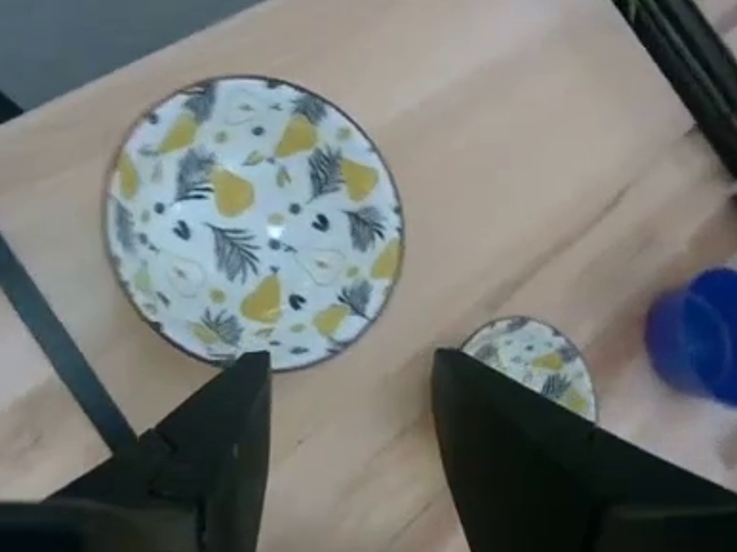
Report the depth value at the spot at (98, 387). (Unit: centimetres)
Answer:
about 25.8 centimeters
The spot at (507, 59) closer than 30 centimeters to the lens? Yes or no?
Answer:
no
closer to camera: the spot at (105, 176) or the spot at (515, 543)?
Answer:
the spot at (515, 543)
What distance separates the spot at (328, 440) from the camera? (Unit: centimetres)
Answer:
about 44.5 centimeters
